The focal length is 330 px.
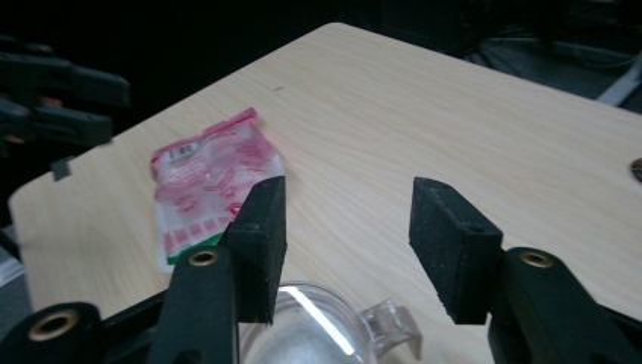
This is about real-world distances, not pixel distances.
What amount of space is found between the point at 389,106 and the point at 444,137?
0.088 meters

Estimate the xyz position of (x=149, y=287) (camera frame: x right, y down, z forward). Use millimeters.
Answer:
(-163, 101, 311)

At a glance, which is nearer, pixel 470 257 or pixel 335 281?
pixel 470 257

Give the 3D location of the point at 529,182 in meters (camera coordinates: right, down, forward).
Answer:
(0.208, 0.001, 0.326)

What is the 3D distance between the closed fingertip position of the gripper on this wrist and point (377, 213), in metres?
0.222

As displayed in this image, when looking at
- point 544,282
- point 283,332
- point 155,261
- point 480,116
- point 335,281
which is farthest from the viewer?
point 480,116

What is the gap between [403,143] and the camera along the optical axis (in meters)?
0.389

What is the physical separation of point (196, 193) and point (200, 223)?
52 mm

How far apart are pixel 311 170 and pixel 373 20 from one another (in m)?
1.301

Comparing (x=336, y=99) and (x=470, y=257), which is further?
(x=336, y=99)

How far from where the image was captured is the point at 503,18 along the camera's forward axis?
1668 millimetres

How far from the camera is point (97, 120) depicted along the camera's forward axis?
229mm

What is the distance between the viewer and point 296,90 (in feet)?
1.645

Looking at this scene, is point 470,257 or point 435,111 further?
point 435,111

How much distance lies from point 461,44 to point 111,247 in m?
1.659

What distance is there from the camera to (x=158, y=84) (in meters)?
0.806

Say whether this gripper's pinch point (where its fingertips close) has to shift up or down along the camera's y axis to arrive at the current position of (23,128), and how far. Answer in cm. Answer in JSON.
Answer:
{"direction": "up", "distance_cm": 4.2}

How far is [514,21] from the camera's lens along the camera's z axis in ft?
5.447

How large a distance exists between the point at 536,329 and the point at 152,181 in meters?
0.437

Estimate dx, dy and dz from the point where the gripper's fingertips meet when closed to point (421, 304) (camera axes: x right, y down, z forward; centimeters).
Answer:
(7.2, 9.2, 15.1)

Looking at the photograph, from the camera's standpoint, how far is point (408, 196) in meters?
0.337

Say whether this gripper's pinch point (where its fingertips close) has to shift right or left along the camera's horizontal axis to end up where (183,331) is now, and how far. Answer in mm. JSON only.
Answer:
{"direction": "left", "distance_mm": 30}

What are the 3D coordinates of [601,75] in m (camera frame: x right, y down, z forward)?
(1.162, -0.439, 1.349)

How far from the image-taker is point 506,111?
1.315 ft

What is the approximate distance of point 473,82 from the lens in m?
0.449

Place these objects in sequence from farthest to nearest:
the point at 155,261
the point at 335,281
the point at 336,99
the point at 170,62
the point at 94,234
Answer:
1. the point at 170,62
2. the point at 336,99
3. the point at 94,234
4. the point at 155,261
5. the point at 335,281

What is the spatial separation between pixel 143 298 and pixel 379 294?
0.217 meters
